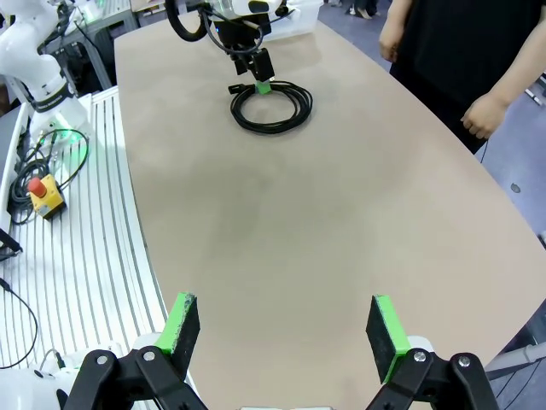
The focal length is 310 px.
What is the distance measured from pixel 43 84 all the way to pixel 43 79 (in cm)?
1.5

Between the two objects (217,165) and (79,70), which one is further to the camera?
(79,70)

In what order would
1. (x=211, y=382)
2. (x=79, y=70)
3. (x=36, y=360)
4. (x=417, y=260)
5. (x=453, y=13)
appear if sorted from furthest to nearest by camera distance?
(x=79, y=70)
(x=453, y=13)
(x=36, y=360)
(x=417, y=260)
(x=211, y=382)

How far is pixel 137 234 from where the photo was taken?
608 mm

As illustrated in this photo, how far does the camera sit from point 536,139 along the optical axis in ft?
5.945

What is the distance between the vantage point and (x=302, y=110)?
555 millimetres

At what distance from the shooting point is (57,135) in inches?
28.80

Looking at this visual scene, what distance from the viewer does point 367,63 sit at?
66.8cm

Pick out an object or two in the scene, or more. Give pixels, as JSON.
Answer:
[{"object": "USB cable", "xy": [273, 104]}]

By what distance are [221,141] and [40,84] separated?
587mm

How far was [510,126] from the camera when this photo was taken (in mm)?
1864

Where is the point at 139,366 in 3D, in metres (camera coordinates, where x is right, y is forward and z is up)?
(-0.044, 0.085, -0.051)

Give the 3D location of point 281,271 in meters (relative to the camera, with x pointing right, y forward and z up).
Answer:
(0.011, 0.409, -0.080)

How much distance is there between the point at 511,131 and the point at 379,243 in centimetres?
231.5

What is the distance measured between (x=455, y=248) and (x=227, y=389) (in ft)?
1.246

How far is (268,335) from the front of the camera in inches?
14.34

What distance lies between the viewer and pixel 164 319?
0.515m

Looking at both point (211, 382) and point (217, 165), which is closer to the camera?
point (211, 382)
